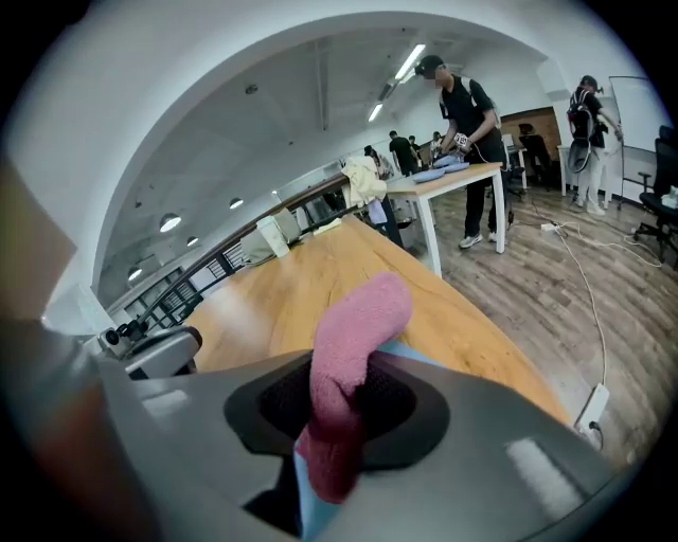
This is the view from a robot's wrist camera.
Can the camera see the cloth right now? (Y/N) Y
